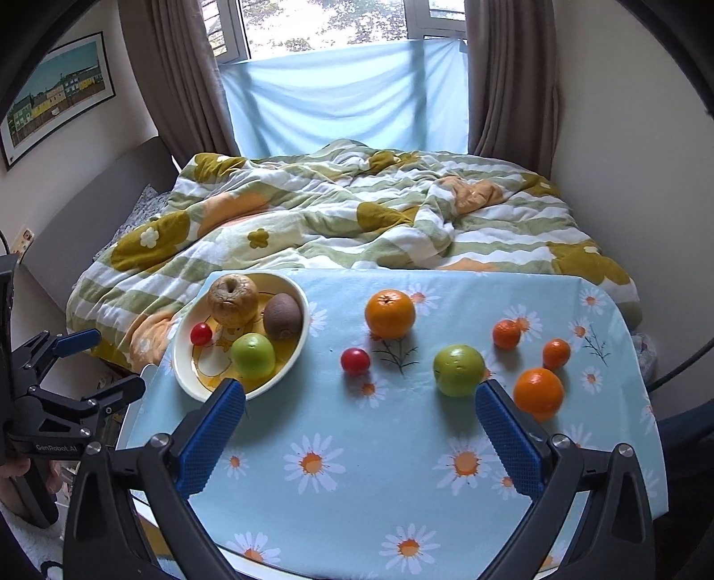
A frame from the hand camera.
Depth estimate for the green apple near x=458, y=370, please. 9.5 inches
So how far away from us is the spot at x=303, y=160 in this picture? 43.9 inches
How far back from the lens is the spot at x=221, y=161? 35.8 inches
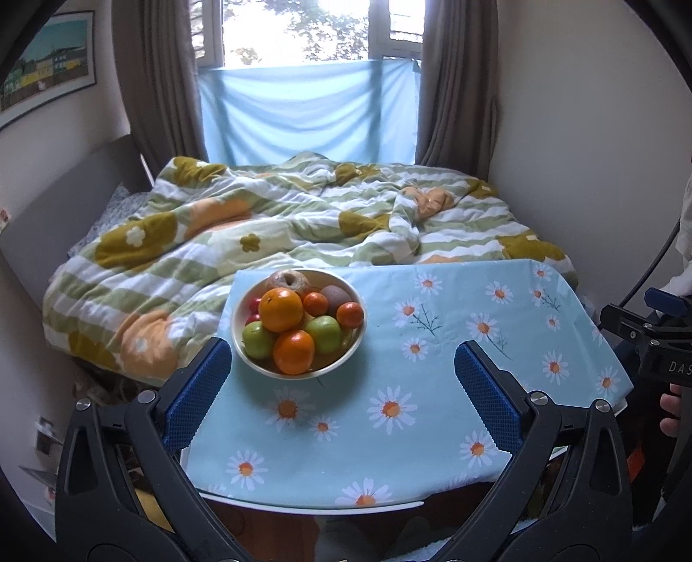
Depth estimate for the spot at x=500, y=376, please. 3.1 inches
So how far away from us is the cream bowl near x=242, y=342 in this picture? 13.7 inches
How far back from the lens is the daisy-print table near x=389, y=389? 12.8 inches
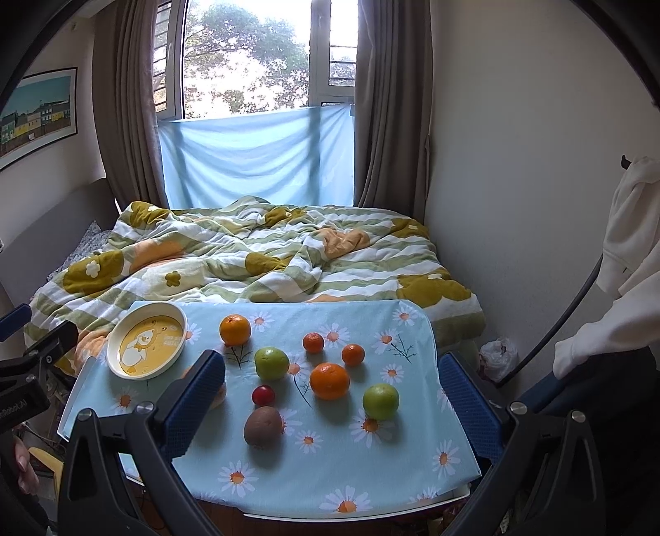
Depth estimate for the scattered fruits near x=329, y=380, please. 13.3 inches
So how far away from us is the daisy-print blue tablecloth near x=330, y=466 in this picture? 10.7 inches
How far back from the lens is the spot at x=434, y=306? 25.4 inches
